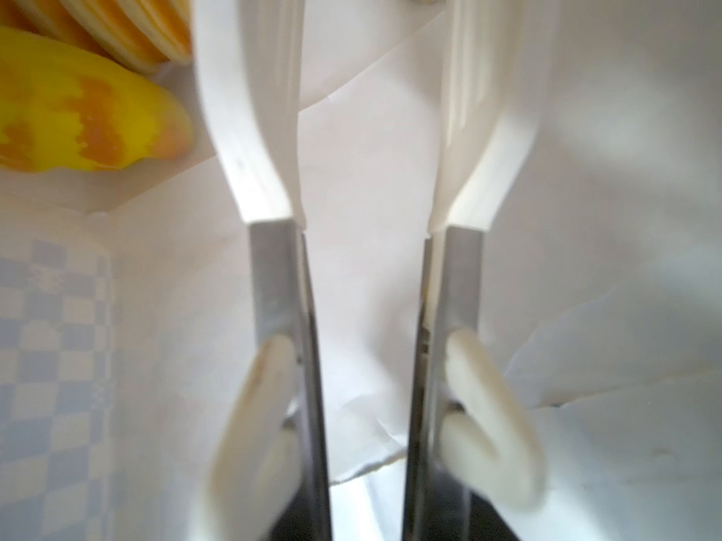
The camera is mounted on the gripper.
For point [270, 319] versus the fake bread at [47, 107], closer to the camera is point [270, 319].
From where the picture was taken, point [155, 75] is about 19 centimetres away.
From the viewpoint of this photo, point [621, 251] is 12 centimetres away.
Taking depth into account, the fake bread at [47, 107] and point [715, 153] are 29 centimetres apart.
Looking at point [137, 66] and point [715, 153], what sits nearer the lens is point [715, 153].
